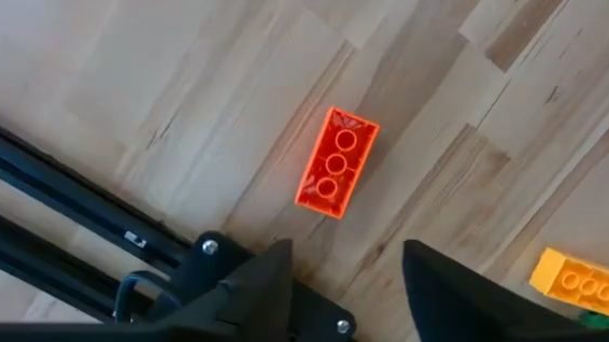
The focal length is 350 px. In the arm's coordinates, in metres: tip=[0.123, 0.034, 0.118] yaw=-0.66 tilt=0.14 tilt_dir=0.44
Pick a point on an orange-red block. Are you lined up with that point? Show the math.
Orange-red block: pixel (349, 132)
Where the gripper would land: (326, 186)
Offset right in the image: about 0.014 m
Offset up in the image: about 0.034 m
Image right, in the arm's axes = (cos(yaw), sin(yaw)) = (cos(-0.66), sin(-0.66)) = (0.790, -0.613)
Image up, in the arm's axes = (-sin(yaw), cos(yaw)) = (0.613, 0.790)
Move = offset right * image right + offset up * image up = 0.014 * (0.790, -0.613) + 0.034 * (0.613, 0.790) = (0.032, 0.018) m
Target = tip + move = (0.123, 0.034) + (0.032, 0.018) = (0.155, 0.052) m
Distance to move = sqrt(0.032^2 + 0.018^2) = 0.037 m
Lined up (within 0.02 m)? 0.037 >= 0.02, so no
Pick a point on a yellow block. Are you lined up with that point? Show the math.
Yellow block: pixel (571, 280)
Where the gripper would land: (326, 186)
Offset right in the image: about 0.182 m
Offset up in the image: about -0.074 m
Image right, in the arm's axes = (cos(yaw), sin(yaw)) = (cos(-0.66), sin(-0.66)) = (0.790, -0.613)
Image up, in the arm's axes = (-sin(yaw), cos(yaw)) = (0.613, 0.790)
Move = offset right * image right + offset up * image up = 0.182 * (0.790, -0.613) + (-0.074) * (0.613, 0.790) = (0.098, -0.170) m
Target = tip + move = (0.123, 0.034) + (0.098, -0.170) = (0.221, -0.136) m
Distance to move = sqrt(0.098^2 + (-0.170)^2) = 0.196 m
Lined up (within 0.02 m)? 0.196 >= 0.02, so no
